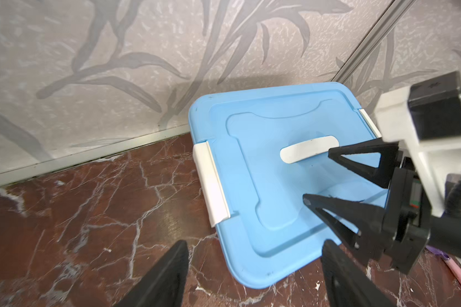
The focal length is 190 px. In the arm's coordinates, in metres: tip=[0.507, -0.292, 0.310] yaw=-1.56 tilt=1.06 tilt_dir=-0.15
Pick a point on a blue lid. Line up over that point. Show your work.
Blue lid: at (273, 235)
Where the gripper would land: (209, 266)
Error right in the picture ≈ 0.056 m
Error up in the picture ≈ 0.024 m
Picture right, in the arm's axes = (cos(yaw), sin(yaw)) = (cos(-1.56), sin(-1.56)) = (0.011, -1.000)
Picture up, in the arm's axes = (-sin(yaw), cos(yaw)) = (1.000, 0.011)
Move = error right * picture right + error up * picture up = 0.056 * (0.011, -1.000) + 0.024 * (1.000, 0.011) = (0.025, -0.056) m
Goal = tip + move = (0.507, -0.292) + (0.025, -0.056) = (0.532, -0.348) m
Distance to move = sqrt(0.025^2 + (-0.056)^2) = 0.061 m
Lined up before the move (within 0.02 m)? 0.061 >= 0.02, so no
